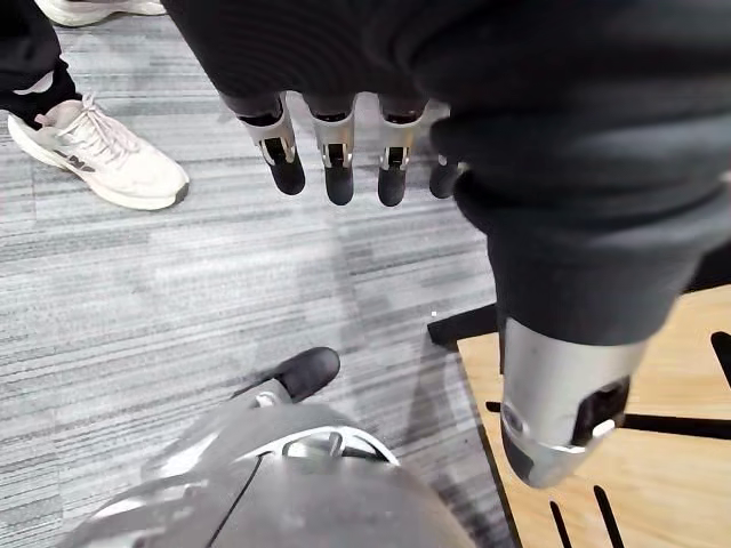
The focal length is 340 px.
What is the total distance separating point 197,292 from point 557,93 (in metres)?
0.747

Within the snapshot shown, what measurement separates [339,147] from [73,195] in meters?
0.750

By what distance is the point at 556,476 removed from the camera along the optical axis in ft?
0.299

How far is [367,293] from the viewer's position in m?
0.833

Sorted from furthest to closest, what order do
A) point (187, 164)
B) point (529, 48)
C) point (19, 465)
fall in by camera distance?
point (187, 164) > point (19, 465) > point (529, 48)

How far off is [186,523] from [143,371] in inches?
20.90

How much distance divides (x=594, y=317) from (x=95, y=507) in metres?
0.780

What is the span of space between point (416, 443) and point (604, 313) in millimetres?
793

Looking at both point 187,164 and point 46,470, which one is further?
point 187,164

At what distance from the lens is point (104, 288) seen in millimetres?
635

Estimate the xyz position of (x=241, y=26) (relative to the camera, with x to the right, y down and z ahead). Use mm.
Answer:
(-27, -52, 69)

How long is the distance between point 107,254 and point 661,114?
812mm

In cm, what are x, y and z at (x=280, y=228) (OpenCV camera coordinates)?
(-21.9, -12.9, 79.8)

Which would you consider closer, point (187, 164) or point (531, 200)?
point (531, 200)

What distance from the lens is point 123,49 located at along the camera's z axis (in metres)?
0.777

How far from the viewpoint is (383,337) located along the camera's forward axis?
81.4cm

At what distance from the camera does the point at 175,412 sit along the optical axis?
0.619 meters

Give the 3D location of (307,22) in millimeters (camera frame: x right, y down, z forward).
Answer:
(-13, -51, 67)

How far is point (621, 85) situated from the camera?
0.138ft

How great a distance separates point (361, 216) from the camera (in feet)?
2.934

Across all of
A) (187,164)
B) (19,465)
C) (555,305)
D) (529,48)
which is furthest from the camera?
(187,164)

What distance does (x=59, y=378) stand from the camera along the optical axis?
1.900 feet

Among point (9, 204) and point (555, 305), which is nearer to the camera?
point (555, 305)
